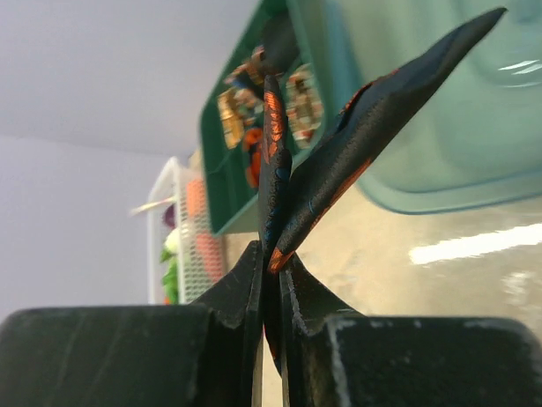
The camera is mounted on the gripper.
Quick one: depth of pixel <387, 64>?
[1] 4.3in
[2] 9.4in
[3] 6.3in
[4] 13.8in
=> [4]
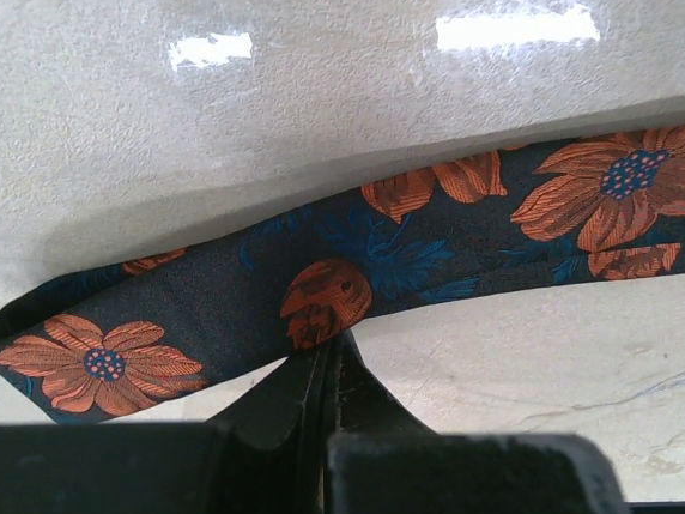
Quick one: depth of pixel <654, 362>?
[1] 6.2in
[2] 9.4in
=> [1]
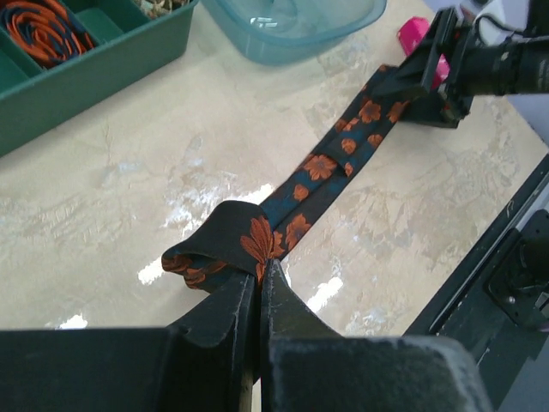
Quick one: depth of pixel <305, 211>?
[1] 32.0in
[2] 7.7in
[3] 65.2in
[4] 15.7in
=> [4]
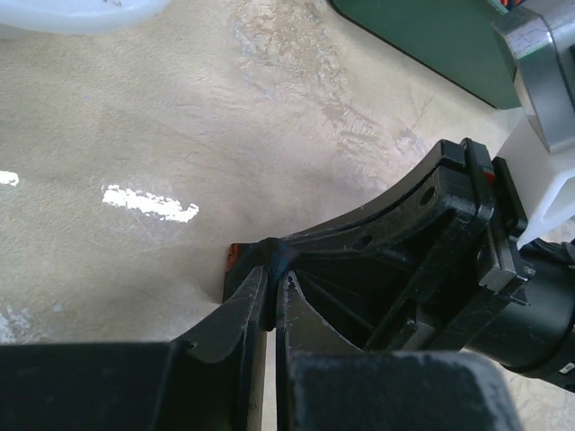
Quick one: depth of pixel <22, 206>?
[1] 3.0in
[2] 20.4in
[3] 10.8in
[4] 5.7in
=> [4]
